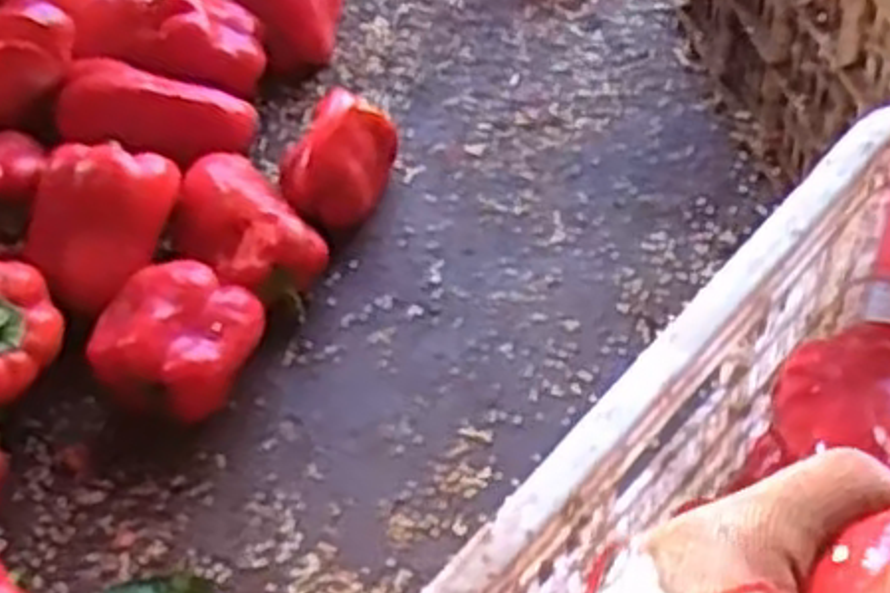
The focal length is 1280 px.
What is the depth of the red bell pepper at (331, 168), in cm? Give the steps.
Endpoints: (377, 106), (306, 219)
Actual size ≈ 9.0 cm
Apparent size = sqrt((377 - 306)^2 + (219 - 106)^2) = 133 px
Depth = focal length * actual size / apparent size = 1280 * 9.0 / 133 = 86.6 cm
